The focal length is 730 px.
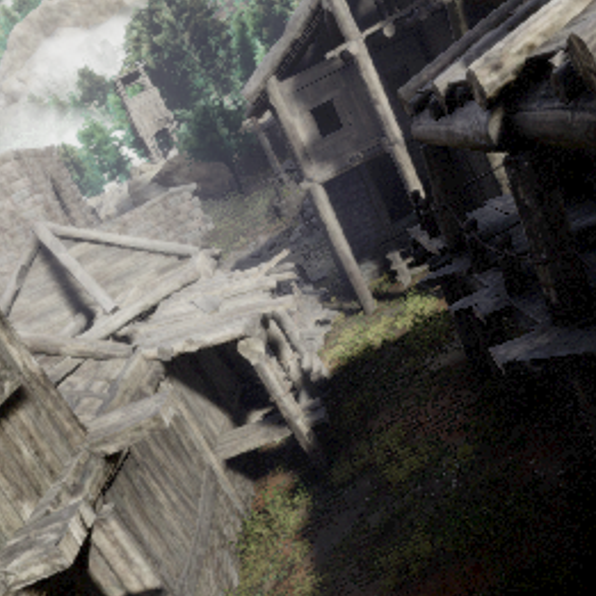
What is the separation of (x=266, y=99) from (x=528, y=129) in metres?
18.4

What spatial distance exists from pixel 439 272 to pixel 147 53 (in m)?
70.6

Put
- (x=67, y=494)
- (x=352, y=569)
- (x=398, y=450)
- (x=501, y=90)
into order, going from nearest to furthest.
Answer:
1. (x=67, y=494)
2. (x=501, y=90)
3. (x=352, y=569)
4. (x=398, y=450)

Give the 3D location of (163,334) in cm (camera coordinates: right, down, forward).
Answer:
(-293, 78, 1603)

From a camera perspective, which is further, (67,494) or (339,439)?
(339,439)

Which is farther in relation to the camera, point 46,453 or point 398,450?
point 398,450

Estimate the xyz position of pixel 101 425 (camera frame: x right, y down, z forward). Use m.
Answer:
(-1.47, 0.96, 5.55)

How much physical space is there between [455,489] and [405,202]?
54.5 ft

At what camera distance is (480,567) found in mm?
10068

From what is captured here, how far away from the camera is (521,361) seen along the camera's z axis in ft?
22.5

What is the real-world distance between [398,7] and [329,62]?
2577mm

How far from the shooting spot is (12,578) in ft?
12.6

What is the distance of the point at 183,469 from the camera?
48.2 ft

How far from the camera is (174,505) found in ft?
43.9

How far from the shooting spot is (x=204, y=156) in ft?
172

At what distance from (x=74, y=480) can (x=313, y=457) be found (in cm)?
1144

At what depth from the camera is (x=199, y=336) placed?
1546cm

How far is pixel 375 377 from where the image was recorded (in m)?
18.4

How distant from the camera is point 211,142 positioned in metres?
52.6

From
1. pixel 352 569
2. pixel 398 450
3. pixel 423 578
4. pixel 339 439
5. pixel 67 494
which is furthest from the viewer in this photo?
pixel 339 439

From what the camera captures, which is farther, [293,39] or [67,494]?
[293,39]

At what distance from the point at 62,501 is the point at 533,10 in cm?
720

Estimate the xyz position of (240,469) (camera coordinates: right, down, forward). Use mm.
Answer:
(-1348, 4077, 17593)
